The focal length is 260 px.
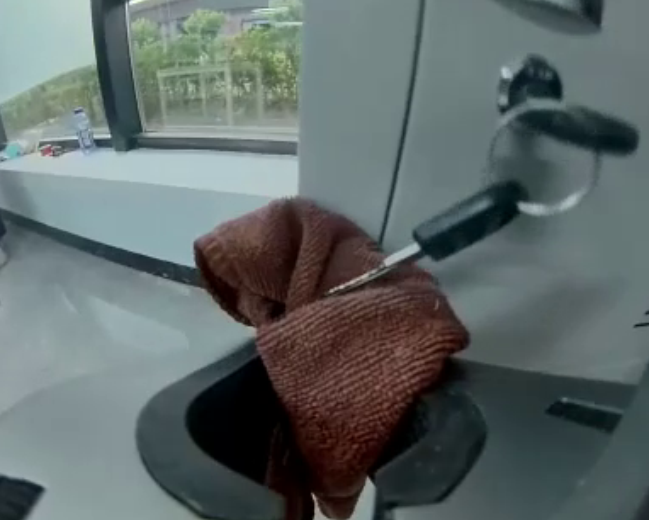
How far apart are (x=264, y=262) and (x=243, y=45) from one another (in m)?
0.91

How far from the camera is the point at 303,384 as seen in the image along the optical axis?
0.08 metres

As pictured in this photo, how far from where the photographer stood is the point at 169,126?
82.3cm

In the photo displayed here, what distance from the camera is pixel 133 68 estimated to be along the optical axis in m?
0.65

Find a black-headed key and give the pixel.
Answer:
[464, 225]

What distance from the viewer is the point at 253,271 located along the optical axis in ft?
0.31

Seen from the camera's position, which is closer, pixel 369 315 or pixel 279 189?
pixel 369 315

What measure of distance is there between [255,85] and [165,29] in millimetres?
425

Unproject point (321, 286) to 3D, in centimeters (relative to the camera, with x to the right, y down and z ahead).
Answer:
(-0.1, 0.9, 9.0)

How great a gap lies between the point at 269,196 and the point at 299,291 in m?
0.52

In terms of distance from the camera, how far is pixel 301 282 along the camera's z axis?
89mm

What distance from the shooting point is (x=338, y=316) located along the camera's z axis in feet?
0.25

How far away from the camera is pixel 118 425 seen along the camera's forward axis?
1.482 ft

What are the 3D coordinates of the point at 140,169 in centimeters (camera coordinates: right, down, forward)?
(-58.4, -27.2, 65.5)

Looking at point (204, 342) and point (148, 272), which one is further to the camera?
point (148, 272)

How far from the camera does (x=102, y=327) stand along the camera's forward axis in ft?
2.06

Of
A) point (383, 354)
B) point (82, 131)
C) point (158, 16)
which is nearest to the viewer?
point (383, 354)

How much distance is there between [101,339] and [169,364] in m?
0.25

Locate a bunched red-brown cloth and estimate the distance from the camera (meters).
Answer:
(345, 322), 0.077 meters
